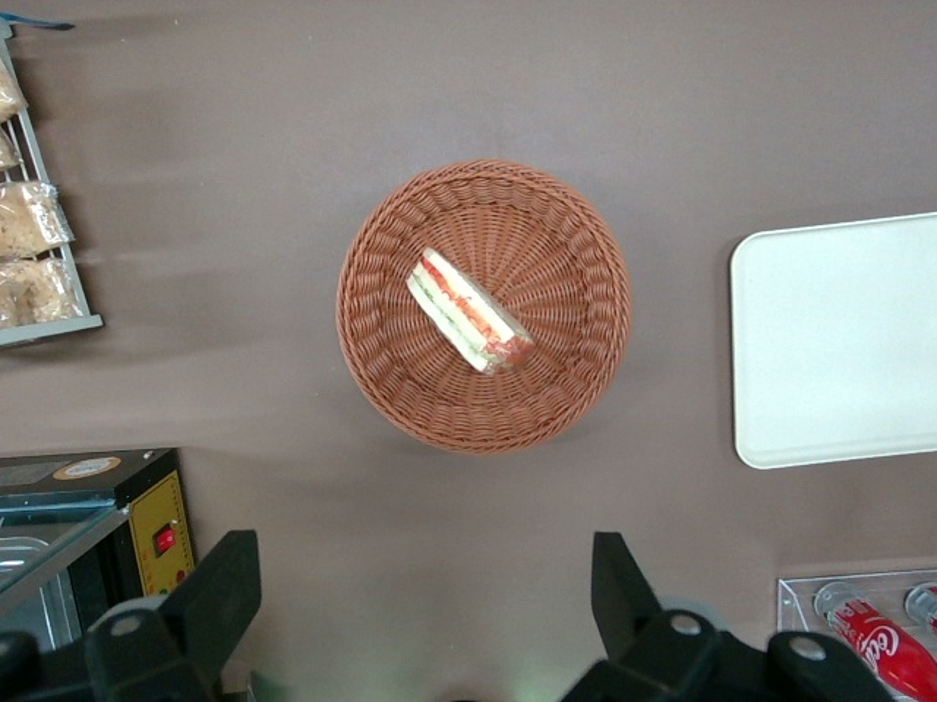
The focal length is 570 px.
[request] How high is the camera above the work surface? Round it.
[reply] 0.62 metres
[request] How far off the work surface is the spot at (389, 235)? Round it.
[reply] 0.03 metres
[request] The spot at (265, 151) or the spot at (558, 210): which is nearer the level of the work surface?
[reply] The spot at (265, 151)
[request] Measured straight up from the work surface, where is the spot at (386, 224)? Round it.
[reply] 0.05 metres
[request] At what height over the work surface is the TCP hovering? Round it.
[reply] 0.47 metres
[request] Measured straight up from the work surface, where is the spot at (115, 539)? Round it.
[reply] 0.13 metres
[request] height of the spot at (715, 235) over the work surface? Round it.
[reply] 0.00 metres
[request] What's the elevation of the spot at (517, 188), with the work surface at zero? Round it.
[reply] 0.04 metres
